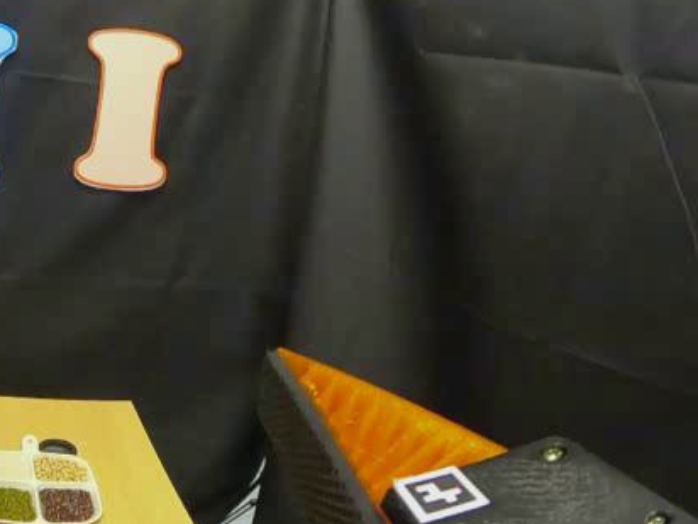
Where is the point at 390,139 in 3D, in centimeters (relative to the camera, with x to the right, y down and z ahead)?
(7.3, -21.6, 87.4)

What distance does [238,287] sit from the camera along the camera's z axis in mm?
1027

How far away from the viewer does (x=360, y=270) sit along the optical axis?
2.932 ft

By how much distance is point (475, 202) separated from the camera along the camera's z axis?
30.49 inches

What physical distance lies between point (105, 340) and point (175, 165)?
37.4 centimetres

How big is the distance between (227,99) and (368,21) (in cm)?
30.7

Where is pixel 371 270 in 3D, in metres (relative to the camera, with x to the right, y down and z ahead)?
(0.037, 0.016, 0.883)

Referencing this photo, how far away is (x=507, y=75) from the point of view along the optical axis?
0.732 meters

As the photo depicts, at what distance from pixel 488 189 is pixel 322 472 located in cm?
68.9

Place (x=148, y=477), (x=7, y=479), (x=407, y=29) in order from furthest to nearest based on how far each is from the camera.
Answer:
1. (x=407, y=29)
2. (x=148, y=477)
3. (x=7, y=479)

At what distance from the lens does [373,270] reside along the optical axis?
2.891 ft

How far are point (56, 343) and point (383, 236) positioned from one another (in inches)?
22.77

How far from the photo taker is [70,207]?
78.4 cm

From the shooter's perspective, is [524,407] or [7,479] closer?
[7,479]

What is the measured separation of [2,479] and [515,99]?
0.873m

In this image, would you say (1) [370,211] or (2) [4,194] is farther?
(1) [370,211]

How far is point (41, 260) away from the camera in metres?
0.775

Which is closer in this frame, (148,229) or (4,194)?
(4,194)

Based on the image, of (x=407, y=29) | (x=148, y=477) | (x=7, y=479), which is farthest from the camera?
(x=407, y=29)

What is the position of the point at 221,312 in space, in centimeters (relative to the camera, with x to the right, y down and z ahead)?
(-23.6, 11.1, 101.7)

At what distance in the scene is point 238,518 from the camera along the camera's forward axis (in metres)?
1.132

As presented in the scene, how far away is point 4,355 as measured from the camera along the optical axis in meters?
0.775

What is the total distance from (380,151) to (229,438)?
739 millimetres
